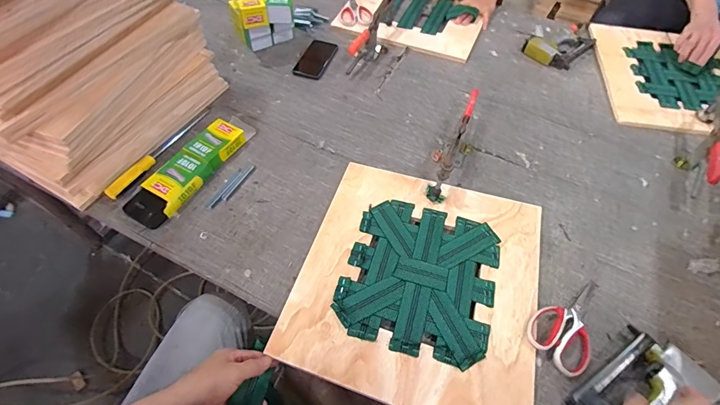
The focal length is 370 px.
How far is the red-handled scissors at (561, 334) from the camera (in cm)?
63.1
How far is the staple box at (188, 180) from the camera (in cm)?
79.4
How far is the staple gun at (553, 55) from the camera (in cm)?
108.7
